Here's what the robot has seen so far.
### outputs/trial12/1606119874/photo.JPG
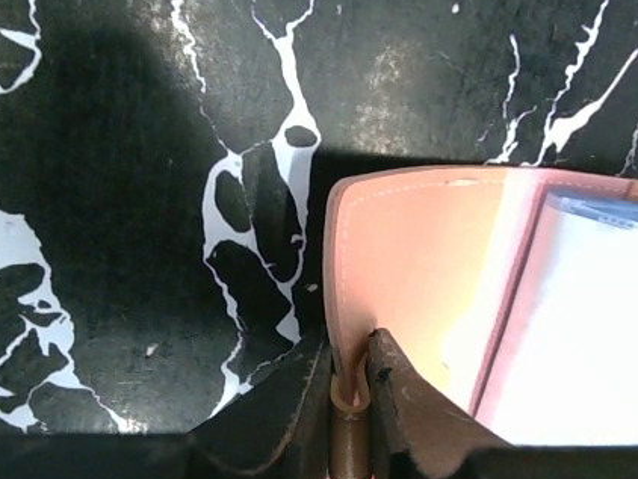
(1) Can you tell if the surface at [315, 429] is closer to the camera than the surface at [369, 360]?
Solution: Yes
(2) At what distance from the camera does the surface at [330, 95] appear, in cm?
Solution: About 12.4 centimetres
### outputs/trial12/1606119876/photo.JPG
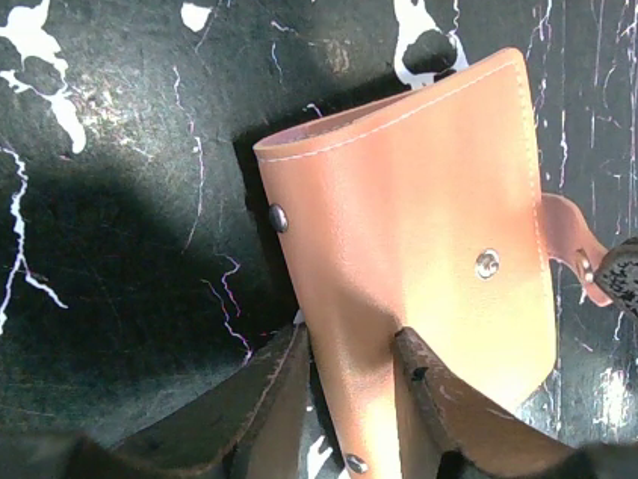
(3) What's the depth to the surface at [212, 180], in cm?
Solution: About 13.2 centimetres
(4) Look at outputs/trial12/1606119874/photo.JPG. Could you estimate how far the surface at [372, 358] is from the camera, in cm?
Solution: About 12.2 centimetres
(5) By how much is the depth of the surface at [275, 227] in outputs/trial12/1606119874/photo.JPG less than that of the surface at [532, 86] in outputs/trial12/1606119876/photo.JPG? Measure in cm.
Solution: 4.2 centimetres
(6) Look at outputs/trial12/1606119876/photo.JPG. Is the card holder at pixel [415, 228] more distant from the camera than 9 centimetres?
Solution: Yes
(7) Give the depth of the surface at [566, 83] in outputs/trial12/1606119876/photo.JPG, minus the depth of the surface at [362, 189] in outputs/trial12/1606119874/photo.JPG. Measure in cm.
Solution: 5.2 centimetres
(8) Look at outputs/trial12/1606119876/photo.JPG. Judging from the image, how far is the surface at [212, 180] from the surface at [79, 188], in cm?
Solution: About 2.7 centimetres
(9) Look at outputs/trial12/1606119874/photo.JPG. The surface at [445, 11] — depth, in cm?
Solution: About 12.7 centimetres
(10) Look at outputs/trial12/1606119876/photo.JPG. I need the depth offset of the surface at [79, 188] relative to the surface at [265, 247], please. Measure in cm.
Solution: About -2.3 centimetres
